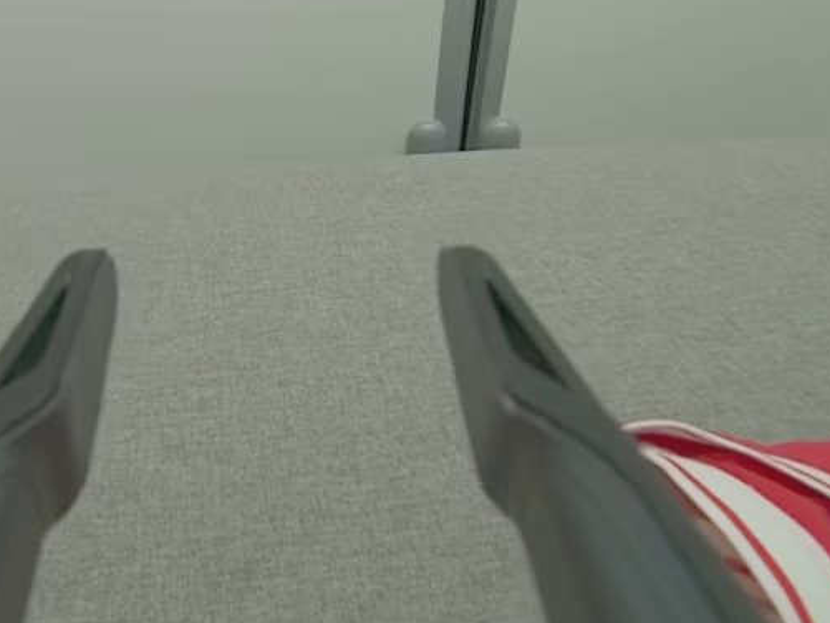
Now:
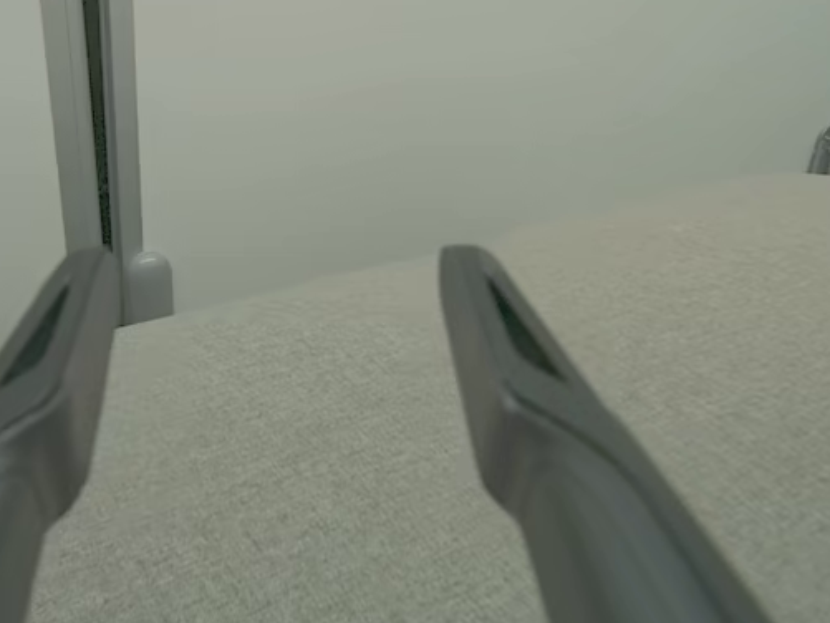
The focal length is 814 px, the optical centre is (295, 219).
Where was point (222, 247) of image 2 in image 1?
[569, 124]
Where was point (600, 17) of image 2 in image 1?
out of view
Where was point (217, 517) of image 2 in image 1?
[597, 251]
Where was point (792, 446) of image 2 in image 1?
out of view
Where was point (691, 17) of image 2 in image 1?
out of view
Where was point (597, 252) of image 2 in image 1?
out of view
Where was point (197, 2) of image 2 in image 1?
out of view
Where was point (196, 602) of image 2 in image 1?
[583, 287]
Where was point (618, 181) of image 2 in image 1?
out of view
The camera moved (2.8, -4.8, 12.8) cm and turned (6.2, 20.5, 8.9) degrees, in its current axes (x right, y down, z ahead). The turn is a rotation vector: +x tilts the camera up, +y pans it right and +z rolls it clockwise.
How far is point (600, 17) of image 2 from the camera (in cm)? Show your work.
In image 1: out of view, so can't triangulate
Depth: about 82.7 cm
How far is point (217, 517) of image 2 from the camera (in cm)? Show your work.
In image 1: (597, 251)
Lens distortion: small
Corrected for the turn = (597, 251) rotated by (-6.2, -20.5, -8.9) degrees = (303, 313)
Disparity in y = 313 - 517 = -204 px
Pixels from centre = 313 - 219 = 94 px
Depth = (focal length * move down - pixels from centre * move ahead) / disparity = (814 * (-4.8) - 94 * 12.8) / (-204) = (-3907.2 - 1203.2) / (-204) = -5110.4 / (-204) = 25.1 cm
